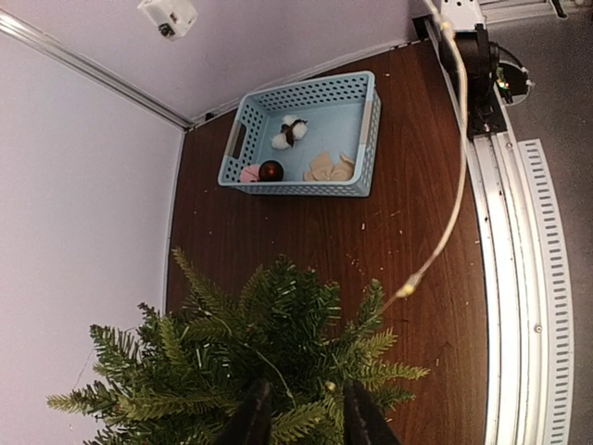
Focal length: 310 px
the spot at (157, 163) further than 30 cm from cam Yes.
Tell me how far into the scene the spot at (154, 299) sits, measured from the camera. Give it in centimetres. 73.1 cm.
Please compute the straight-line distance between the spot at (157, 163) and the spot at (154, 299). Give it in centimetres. 37.3 cm.
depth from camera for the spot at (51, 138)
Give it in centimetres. 52.3 cm.
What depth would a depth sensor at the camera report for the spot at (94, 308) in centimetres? 58.1 cm.
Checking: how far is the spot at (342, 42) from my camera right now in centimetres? 60.7 cm.
